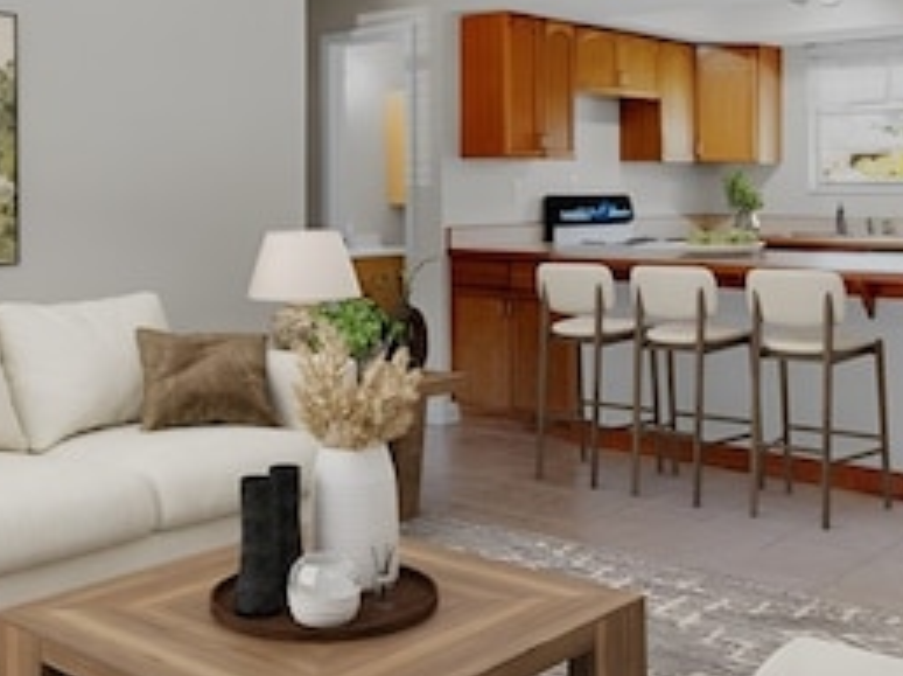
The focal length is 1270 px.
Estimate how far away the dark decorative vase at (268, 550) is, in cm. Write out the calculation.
Edge pixels: (273, 465), (267, 618)
Physical span ≈ 28.6 cm
Span in pixels = √((273 - 267)² + (618 - 465)²) = 153 px
Depth = focal length × physical span / span in pixels = 1270 × 28.6 / 153 = 237.4 cm
